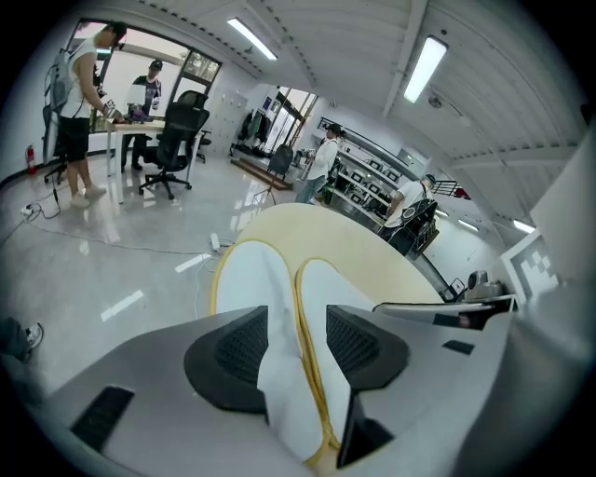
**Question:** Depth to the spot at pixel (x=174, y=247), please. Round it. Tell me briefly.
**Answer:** The camera is 1.0 m from the spot at pixel (x=174, y=247).

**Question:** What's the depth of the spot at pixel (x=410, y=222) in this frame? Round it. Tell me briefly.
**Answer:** Roughly 1.4 m from the viewpoint.

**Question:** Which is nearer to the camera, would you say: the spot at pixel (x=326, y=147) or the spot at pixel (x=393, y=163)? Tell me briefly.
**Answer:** That's the spot at pixel (x=326, y=147).

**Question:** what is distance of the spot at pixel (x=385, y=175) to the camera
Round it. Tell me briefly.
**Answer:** Looks like 2.5 m.

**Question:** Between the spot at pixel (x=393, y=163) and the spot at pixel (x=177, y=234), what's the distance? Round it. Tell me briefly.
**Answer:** My estimate is 3.8 m.

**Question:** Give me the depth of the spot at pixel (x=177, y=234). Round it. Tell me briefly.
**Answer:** The camera is 1.1 m from the spot at pixel (x=177, y=234).

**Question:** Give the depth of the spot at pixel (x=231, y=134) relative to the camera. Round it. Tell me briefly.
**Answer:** The depth is 3.5 m.

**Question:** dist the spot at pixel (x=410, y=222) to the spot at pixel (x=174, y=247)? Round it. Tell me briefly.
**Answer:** That's roughly 2.4 m.

